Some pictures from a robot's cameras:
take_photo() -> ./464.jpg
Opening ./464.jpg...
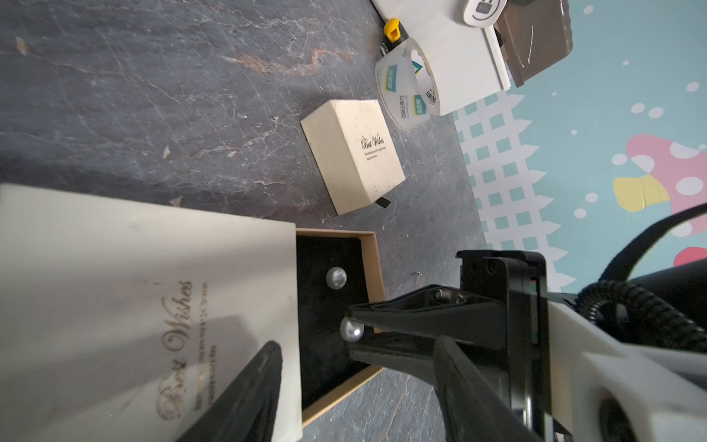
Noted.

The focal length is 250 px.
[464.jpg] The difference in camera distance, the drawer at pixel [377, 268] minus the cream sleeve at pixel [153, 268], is 11 cm.
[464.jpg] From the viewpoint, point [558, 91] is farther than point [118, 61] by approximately 44 cm.
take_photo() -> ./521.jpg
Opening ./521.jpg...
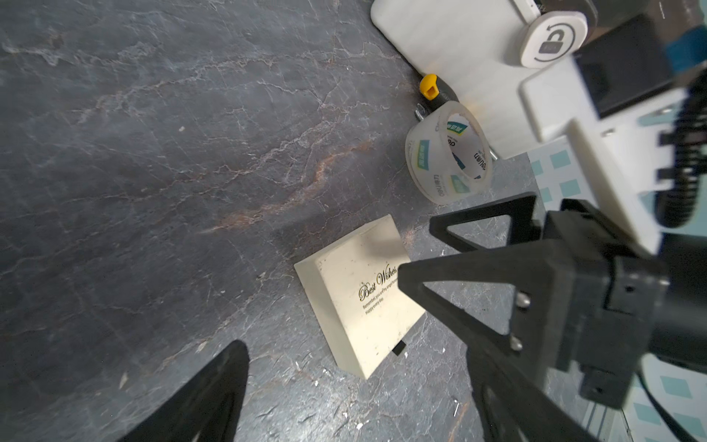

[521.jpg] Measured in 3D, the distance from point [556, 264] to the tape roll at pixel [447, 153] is 17 cm.
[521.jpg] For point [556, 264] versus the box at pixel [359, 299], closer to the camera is point [556, 264].
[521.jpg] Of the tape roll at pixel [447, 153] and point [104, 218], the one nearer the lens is point [104, 218].
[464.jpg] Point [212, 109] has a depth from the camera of 15 cm.
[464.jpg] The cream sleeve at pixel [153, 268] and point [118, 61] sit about 10 cm from each other.
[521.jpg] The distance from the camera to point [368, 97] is 27 cm.
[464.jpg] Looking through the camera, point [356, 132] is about 20 cm away.
